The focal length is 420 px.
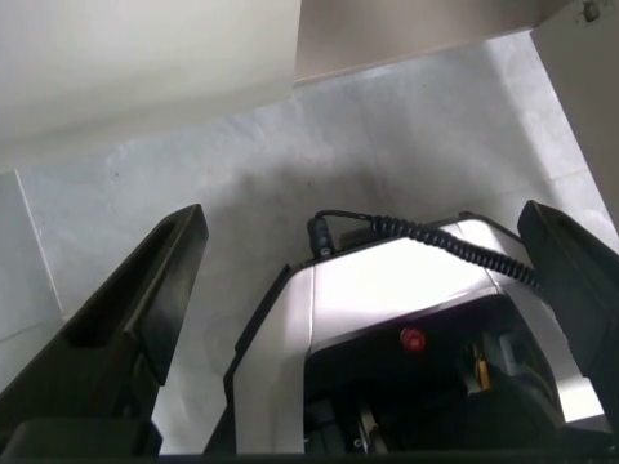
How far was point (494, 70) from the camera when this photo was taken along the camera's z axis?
2.333 feet

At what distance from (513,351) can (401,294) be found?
16.0 centimetres

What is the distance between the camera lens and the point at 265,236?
0.70 m

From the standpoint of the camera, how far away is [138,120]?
1.638ft

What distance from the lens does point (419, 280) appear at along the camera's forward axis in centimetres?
46.8

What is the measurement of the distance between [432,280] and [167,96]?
1.139 feet

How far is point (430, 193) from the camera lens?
716mm

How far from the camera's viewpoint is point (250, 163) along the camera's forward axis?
688 mm

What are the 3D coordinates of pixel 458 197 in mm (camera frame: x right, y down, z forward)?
(261, -60, 720)

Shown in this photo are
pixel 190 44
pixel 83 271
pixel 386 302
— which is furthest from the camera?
pixel 83 271

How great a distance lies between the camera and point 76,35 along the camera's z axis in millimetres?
283

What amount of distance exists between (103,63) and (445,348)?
44.0 cm

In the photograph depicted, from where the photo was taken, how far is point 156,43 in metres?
0.32

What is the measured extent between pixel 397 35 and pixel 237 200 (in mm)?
343

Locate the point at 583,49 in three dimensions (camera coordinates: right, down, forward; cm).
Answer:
(33.8, -22.5, 49.5)

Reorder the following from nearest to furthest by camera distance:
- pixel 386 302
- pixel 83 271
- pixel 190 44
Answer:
pixel 190 44, pixel 386 302, pixel 83 271

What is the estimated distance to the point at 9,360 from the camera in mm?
540

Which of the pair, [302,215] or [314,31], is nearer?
[314,31]

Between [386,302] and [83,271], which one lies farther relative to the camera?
[83,271]

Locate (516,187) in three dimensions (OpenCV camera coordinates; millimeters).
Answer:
(369, -79, 726)

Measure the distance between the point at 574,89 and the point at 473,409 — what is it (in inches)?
17.12

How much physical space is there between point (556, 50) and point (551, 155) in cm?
24.2

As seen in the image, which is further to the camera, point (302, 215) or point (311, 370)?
point (302, 215)
